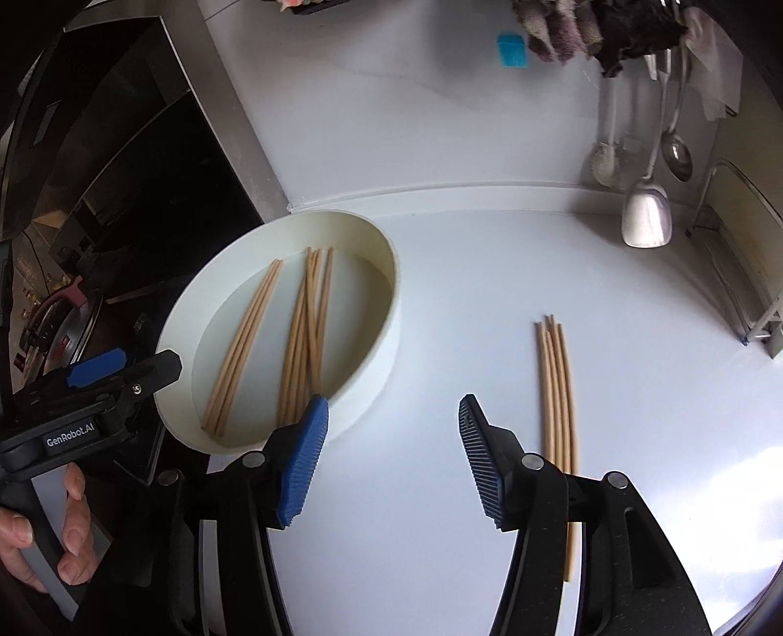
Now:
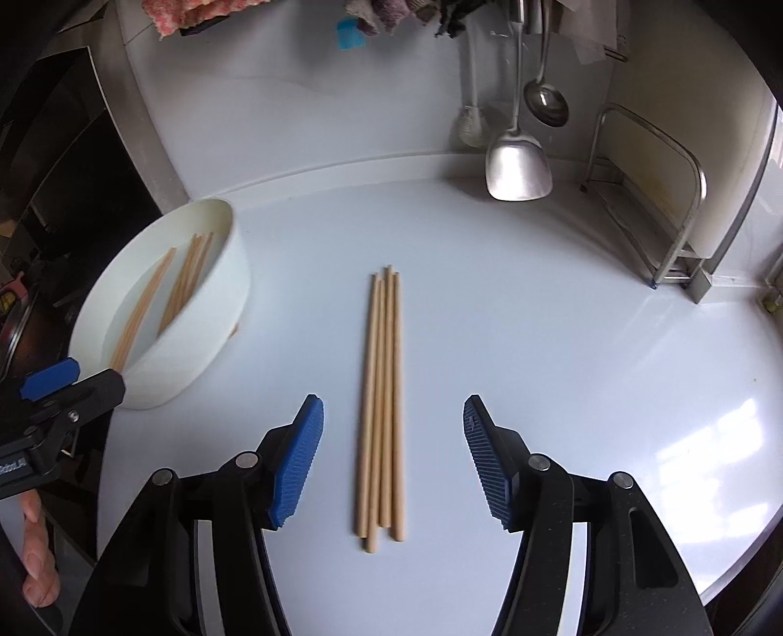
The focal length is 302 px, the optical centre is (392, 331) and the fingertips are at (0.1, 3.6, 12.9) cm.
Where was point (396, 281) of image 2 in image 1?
[561, 333]
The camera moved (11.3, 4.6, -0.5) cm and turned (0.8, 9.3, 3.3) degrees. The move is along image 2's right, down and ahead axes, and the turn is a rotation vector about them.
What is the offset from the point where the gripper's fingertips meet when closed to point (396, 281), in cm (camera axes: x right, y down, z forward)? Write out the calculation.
Match in image 1: (561, 333)
Lens distortion: too large to triangulate
Estimated depth ≈ 28.9 cm
Right of the camera = (x - centre x) × depth / focal length = (396 - 392) × 28.9 / 302 = 0.4 cm
Down from the camera = (y - centre y) × depth / focal length = (281 - 331) × 28.9 / 302 = -4.8 cm
From the fingertips = (right, down, depth) - fingertips = (0.4, -4.8, 28.9) - (0.1, 3.6, 12.9) = (0.3, -8.4, 16.0) cm
Between the fingers? no
